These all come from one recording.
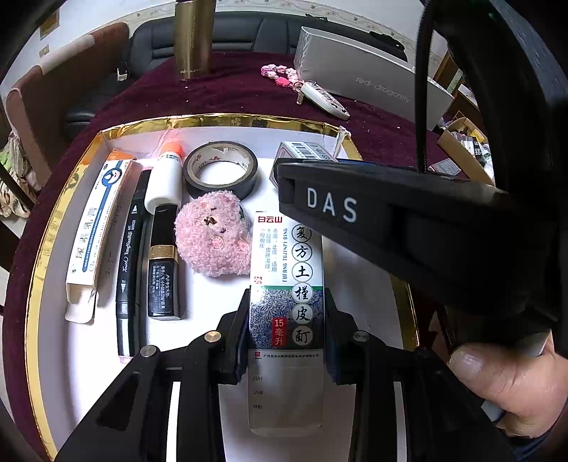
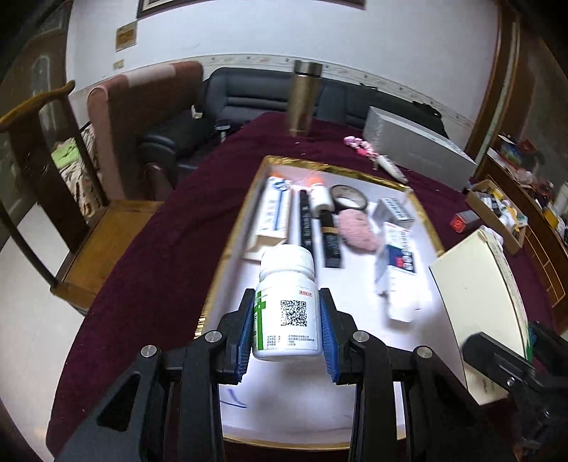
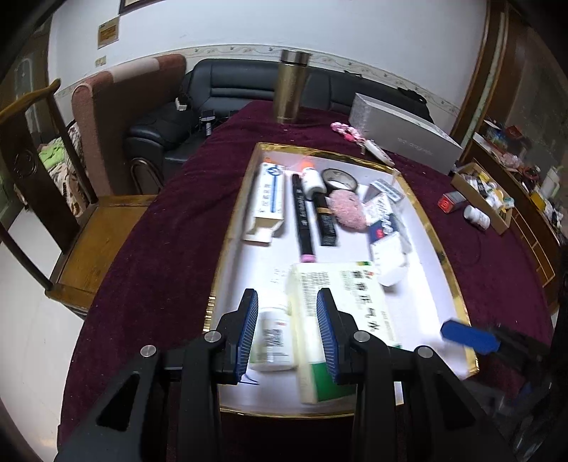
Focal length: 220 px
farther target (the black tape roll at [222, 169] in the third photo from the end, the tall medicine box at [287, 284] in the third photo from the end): The black tape roll
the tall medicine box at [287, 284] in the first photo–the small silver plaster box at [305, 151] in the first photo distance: 8.8 centimeters
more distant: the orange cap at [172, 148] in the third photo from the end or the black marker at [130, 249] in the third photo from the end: The orange cap
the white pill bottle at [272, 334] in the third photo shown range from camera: 13.2 centimeters
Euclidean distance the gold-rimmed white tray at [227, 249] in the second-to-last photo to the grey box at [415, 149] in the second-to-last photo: 47.0 centimeters
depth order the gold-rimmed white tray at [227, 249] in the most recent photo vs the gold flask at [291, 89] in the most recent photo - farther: The gold flask
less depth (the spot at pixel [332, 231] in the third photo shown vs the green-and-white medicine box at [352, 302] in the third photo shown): The green-and-white medicine box at [352, 302] in the third photo shown
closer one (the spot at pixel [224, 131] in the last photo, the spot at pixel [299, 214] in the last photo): The spot at pixel [299, 214] in the last photo
